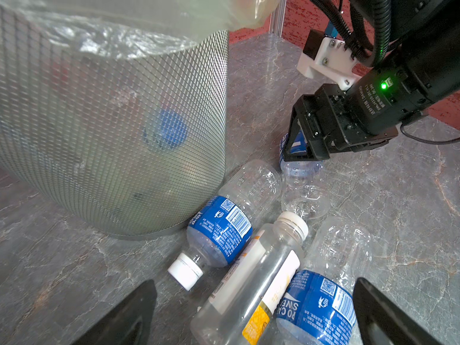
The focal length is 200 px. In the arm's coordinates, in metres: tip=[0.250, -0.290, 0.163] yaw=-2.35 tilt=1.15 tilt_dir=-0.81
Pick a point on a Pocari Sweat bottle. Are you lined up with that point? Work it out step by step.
Pocari Sweat bottle: pixel (219, 228)
Spot straight below the gripper: (244, 317)
Gap right in the picture ≈ -0.027 m
Gap up in the picture ≈ 0.072 m
Picture right, in the arm's axes = (cos(yaw), sin(yaw)) = (cos(-2.35), sin(-2.35)) = (-0.703, -0.711)
Picture up, in the arm's axes = (-sin(yaw), cos(yaw)) = (0.711, -0.703)
Move = gap right * picture right + gap up * picture up = -0.027 * (-0.703, -0.711) + 0.072 * (0.711, -0.703) = (0.070, -0.031) m
Target = tip + move = (0.250, -0.290) + (0.070, -0.031) = (0.320, -0.321) m
Length of the move = sqrt(0.070^2 + (-0.031)^2) = 0.077 m
Lined up (within 0.02 m)? 0.077 >= 0.02, so no
